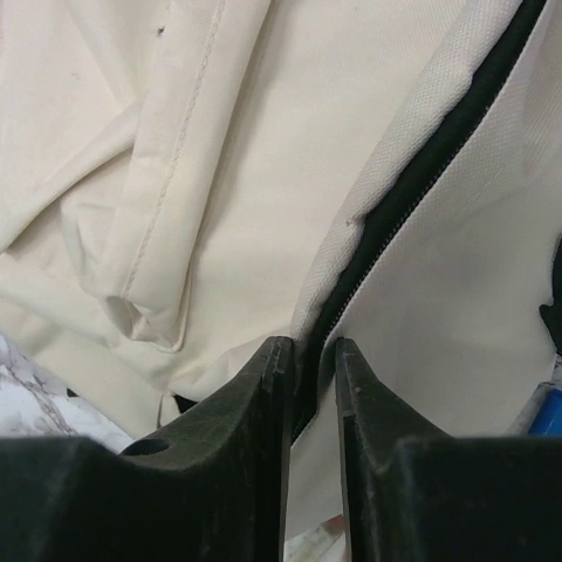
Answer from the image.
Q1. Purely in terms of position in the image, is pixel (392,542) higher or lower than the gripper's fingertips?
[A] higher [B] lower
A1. B

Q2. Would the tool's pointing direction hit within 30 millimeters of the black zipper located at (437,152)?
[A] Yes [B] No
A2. B

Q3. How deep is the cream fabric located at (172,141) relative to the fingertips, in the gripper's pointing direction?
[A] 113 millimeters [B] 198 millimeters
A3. A

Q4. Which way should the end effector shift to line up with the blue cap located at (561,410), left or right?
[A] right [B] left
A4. A

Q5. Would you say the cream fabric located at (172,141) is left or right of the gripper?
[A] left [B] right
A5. A

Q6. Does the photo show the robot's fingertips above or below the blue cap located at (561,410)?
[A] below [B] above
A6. B

